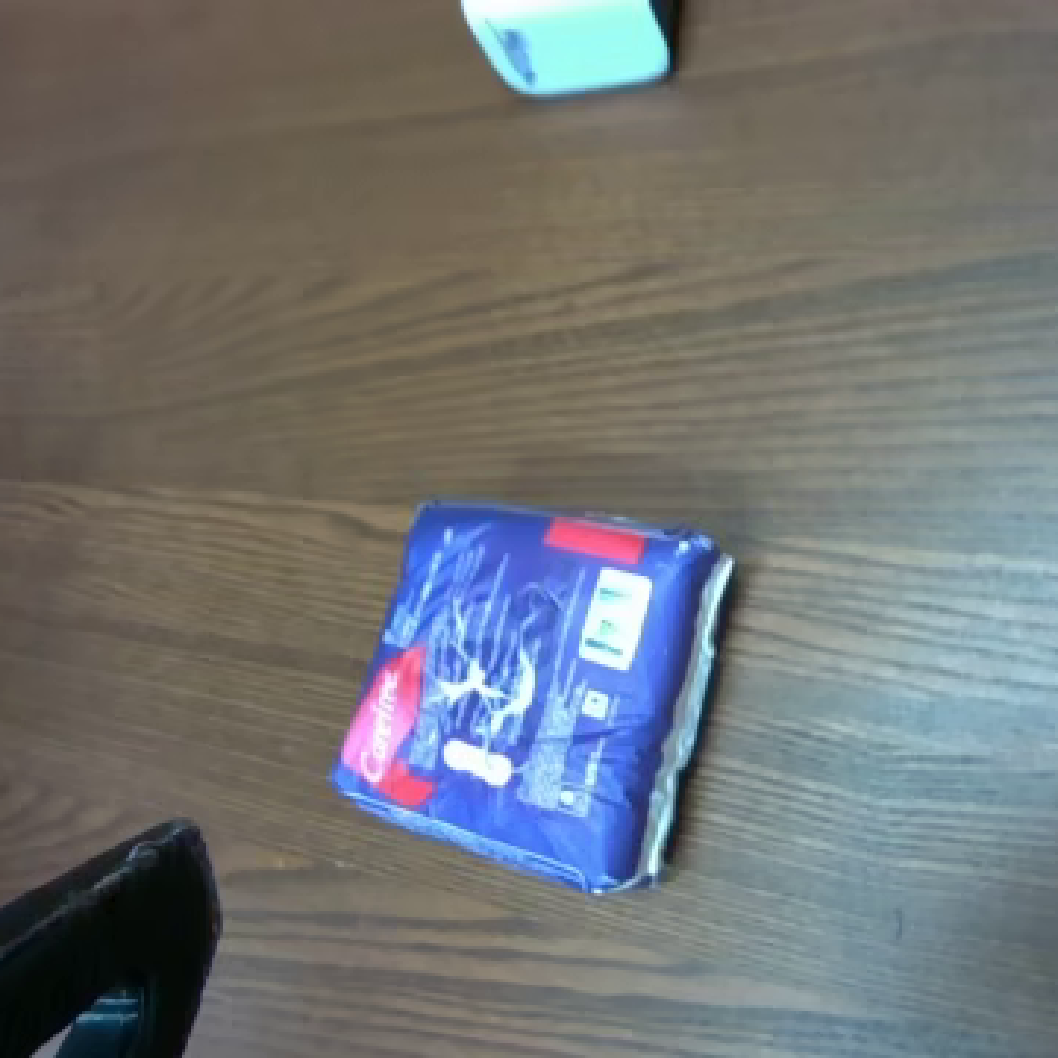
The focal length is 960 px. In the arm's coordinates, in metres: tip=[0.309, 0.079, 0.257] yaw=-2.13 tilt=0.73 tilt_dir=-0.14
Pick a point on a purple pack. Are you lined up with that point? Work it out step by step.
Purple pack: at (533, 703)
Where the gripper would land if lowered straight down: (926, 782)
Gap right in the picture ≈ -0.127 m
Gap up in the picture ≈ 0.027 m
Picture right, in the arm's axes = (cos(yaw), sin(yaw)) = (cos(-2.13), sin(-2.13)) = (-0.531, -0.848)
Picture up, in the arm's axes = (-sin(yaw), cos(yaw)) = (0.848, -0.531)
Move = gap right × picture right + gap up × picture up = -0.127 × (-0.531, -0.848) + 0.027 × (0.848, -0.531) = (0.090, 0.093) m
Target = tip + move = (0.309, 0.079) + (0.090, 0.093) = (0.399, 0.172) m
Length of the move = √(0.090² + 0.093²) = 0.129 m
Lined up (within 0.02 m)? 0.129 ≥ 0.02, so no
